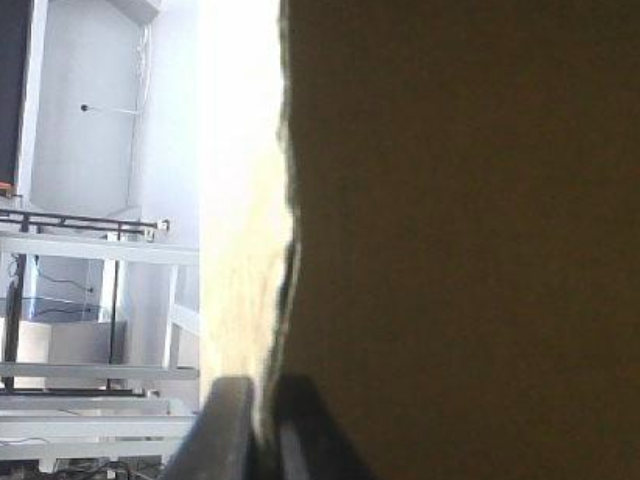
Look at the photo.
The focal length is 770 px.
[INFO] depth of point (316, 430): 0.10 m
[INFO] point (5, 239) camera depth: 2.37 m
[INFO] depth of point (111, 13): 5.35 m
